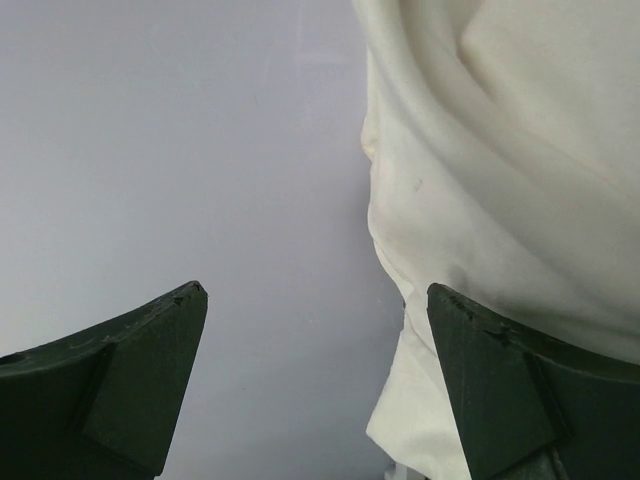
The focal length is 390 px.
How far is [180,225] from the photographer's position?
234 mm

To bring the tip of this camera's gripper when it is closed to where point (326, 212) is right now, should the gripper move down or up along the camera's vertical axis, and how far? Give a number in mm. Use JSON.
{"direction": "up", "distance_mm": 39}

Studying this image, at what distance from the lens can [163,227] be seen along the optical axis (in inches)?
9.15

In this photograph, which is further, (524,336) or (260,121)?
(260,121)

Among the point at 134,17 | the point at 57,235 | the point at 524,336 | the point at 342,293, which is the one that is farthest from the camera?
the point at 342,293

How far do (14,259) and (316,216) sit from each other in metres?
0.179

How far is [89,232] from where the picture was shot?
0.736 ft

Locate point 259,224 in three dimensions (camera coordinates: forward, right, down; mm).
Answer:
(246, -39, -12)

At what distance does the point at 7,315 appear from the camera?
24.1 centimetres

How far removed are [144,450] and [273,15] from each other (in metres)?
0.185

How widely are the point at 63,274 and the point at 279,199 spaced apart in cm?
13.9

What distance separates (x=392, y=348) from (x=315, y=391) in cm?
8.0

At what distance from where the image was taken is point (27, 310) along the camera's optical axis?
9.54 inches

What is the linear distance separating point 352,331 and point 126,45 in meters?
0.243

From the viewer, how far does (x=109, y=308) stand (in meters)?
0.255

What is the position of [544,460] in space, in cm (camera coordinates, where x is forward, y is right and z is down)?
(7.7, 4.4, 4.3)

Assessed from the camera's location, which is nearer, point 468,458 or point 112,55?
point 468,458

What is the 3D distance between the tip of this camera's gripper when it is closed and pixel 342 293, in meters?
0.145

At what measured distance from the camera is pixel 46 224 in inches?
8.51

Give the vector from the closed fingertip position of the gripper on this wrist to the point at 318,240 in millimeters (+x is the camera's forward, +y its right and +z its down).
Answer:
(112, 0, -21)

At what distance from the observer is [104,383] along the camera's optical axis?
80 mm

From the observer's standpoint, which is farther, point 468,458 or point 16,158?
point 16,158

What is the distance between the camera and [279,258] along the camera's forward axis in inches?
10.34

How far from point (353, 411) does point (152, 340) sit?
0.318 meters

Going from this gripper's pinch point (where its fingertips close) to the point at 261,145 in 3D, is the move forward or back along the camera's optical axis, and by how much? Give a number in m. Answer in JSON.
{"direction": "forward", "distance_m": 0.069}

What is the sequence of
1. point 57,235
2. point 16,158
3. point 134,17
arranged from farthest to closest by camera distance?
point 57,235
point 16,158
point 134,17

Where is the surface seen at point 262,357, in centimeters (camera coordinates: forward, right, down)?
(31.2, -4.7, 9.1)
